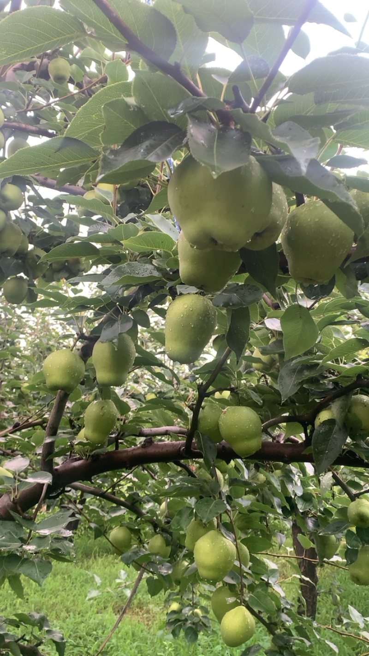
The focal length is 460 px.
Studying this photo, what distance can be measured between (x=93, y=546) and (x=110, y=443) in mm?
4344

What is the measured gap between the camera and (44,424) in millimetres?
2010

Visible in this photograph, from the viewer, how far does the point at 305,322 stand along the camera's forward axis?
0.76 metres

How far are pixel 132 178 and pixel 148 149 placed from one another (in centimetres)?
9

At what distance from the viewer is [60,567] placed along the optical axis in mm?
4566

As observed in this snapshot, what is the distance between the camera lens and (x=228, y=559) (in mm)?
1167

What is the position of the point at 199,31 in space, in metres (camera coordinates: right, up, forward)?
(0.02, 0.31, 0.48)

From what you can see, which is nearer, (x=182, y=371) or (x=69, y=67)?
(x=69, y=67)

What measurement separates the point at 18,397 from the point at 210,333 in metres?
2.39

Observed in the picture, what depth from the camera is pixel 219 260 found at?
0.60m

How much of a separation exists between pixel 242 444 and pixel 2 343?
3104mm

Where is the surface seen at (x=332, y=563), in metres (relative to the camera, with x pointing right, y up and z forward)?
(0.64, -1.01, 1.98)

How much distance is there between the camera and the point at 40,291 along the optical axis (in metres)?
1.12

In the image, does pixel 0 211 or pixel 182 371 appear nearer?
pixel 0 211

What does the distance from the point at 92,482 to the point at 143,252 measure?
130 centimetres

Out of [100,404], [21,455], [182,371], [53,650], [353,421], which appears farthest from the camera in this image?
[182,371]

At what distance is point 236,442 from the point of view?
109 cm

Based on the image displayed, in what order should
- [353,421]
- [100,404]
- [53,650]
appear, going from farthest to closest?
[53,650] > [100,404] > [353,421]

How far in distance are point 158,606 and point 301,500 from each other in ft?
9.57

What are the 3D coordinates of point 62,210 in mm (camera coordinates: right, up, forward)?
(-513, 495, 1953)

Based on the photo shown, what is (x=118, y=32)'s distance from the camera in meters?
0.48

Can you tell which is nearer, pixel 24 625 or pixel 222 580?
pixel 222 580

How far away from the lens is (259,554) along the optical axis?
6.57 feet
